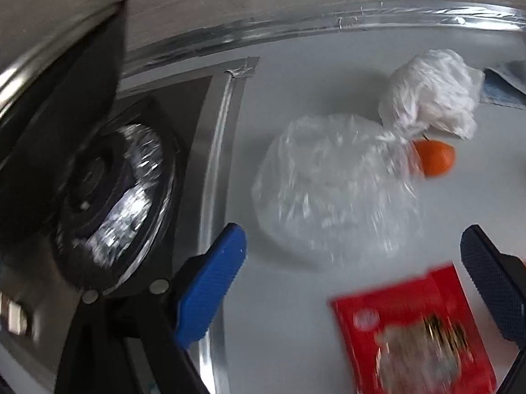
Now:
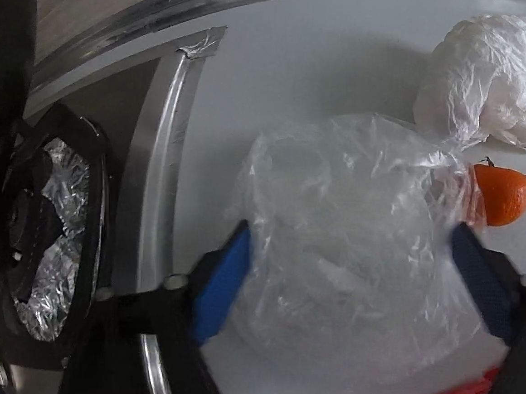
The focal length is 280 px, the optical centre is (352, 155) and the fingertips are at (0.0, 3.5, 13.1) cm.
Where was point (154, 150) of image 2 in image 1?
[214, 134]
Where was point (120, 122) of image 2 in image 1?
[184, 116]
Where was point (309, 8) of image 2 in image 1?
[318, 46]
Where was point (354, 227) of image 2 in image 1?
[341, 173]
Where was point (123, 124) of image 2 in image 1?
[187, 118]
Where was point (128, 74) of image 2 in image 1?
[188, 84]
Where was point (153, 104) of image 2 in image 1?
[210, 106]
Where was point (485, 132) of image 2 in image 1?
[425, 123]
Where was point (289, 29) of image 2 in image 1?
[305, 61]
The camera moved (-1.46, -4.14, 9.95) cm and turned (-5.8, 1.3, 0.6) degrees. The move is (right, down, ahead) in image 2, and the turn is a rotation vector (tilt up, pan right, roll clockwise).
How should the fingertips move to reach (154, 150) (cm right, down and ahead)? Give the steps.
Match in image 1: (214, 134)
Lens distortion: too large to triangulate
Depth by eye ≈ 14.8 cm
Right of the camera ≈ -12.8 cm
Down from the camera ≈ -0.3 cm
From the fingertips = (right, down, depth) - fingertips = (-12.8, -0.3, 14.8) - (0.0, 3.5, 13.1) = (-12.8, -3.8, 1.7) cm
Between the fingers? no
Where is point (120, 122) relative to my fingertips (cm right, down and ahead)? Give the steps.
Match in image 1: (184, 116)
Lens distortion: too large to triangulate
Depth by eye ≈ 15.9 cm
Right of the camera ≈ -17.8 cm
Down from the camera ≈ -2.6 cm
From the fingertips = (right, down, depth) - fingertips = (-17.8, -2.6, 15.9) - (0.0, 3.5, 13.1) = (-17.8, -6.1, 2.8) cm
Between the fingers? no
